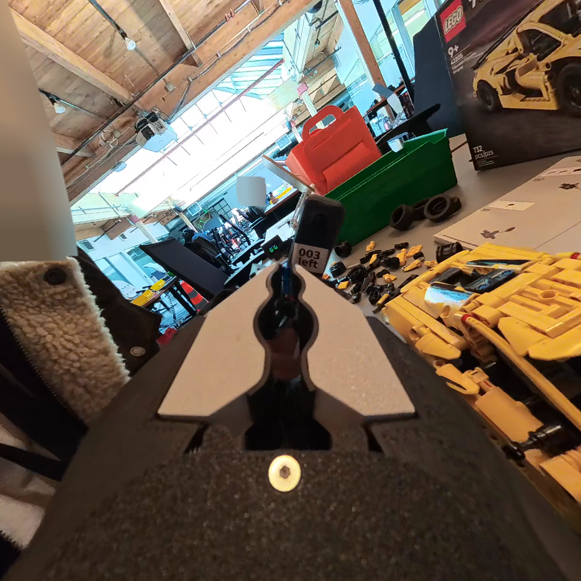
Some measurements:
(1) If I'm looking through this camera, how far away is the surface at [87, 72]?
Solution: It's roughly 313.1 centimeters from the lens.
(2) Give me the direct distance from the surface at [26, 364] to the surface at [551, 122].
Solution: Looks like 65.1 centimeters.
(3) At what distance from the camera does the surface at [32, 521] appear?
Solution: Its depth is about 16.6 centimeters.
